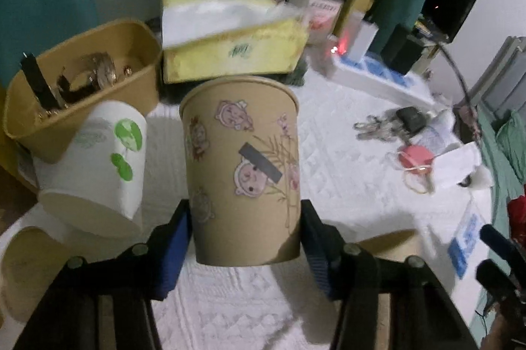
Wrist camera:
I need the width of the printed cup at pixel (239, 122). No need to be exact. 6 cm
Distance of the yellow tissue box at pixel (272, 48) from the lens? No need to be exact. 20 cm
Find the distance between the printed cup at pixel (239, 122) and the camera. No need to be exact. 11 cm
